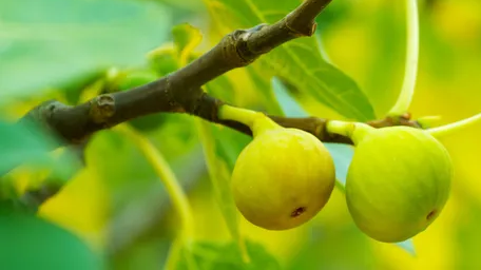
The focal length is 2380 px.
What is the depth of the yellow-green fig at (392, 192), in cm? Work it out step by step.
Edges: (397, 126), (397, 243)
Physical span ~ 4.4 cm
Apparent span = 243 - 126 = 117 px
Distance from the camera = focal length * physical span / apparent span = 2380 * 4.4 / 117 = 89.5 cm
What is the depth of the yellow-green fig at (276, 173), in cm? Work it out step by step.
Edges: (230, 179), (335, 178)
Physical span ~ 4.0 cm
Apparent span = sqrt((335 - 230)**2 + (179 - 178)**2) = 105 px
Distance from the camera = focal length * physical span / apparent span = 2380 * 4.0 / 105 = 90.7 cm
